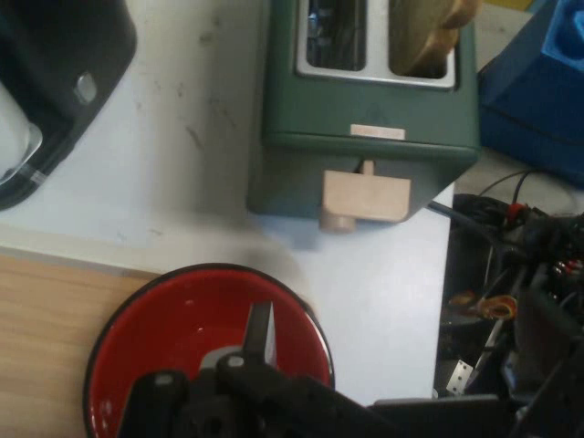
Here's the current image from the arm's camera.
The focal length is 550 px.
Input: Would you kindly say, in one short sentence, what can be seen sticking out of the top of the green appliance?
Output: A slice of bread is sticking out of one of its slots.
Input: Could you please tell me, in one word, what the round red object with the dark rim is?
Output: Bowl
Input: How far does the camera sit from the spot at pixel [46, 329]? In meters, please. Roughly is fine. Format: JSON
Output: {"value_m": 0.40}
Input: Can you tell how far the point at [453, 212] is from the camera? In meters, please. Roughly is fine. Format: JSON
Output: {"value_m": 0.46}
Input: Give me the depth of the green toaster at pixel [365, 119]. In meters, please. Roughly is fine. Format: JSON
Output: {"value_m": 0.30}
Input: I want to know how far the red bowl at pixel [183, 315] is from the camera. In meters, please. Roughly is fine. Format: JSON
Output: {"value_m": 0.38}
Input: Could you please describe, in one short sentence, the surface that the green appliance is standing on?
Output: It is standing on a white surface with some dark marks on it.
